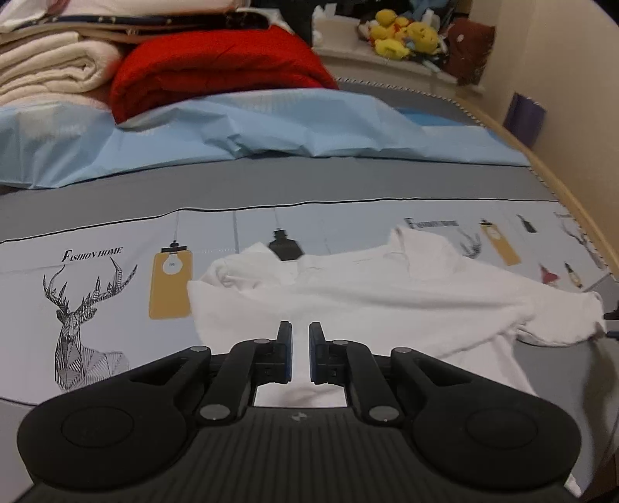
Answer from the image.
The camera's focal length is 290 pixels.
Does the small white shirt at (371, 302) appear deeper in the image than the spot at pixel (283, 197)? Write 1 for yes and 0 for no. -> 0
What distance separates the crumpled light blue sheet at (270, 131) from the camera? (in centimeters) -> approx. 56.4 centimeters
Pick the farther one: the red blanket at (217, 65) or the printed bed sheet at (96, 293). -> the red blanket
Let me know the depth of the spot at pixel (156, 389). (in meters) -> approx. 0.063 meters
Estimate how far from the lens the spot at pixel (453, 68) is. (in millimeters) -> approx. 1048 millimeters
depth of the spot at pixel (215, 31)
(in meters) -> approx. 0.495 meters
